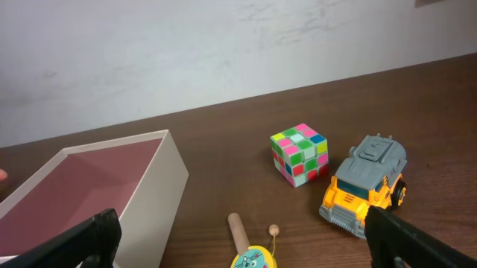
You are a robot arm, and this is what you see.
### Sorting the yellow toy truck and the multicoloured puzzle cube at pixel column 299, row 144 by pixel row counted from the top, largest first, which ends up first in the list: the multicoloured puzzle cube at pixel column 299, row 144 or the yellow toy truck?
The yellow toy truck.

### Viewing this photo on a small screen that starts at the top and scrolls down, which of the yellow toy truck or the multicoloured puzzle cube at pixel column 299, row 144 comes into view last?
The yellow toy truck.

